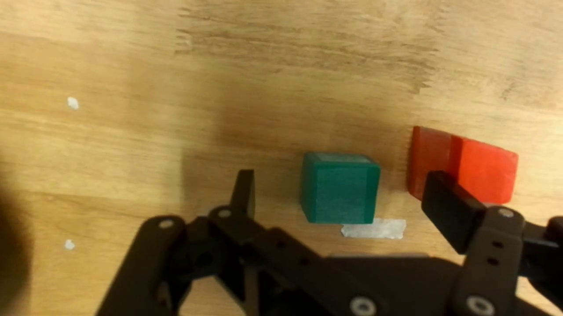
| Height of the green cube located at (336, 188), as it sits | 2.6 cm |
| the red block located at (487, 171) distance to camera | 14.8 cm |
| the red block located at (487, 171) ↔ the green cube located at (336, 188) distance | 6.9 cm |
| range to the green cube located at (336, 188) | 15.6 cm |
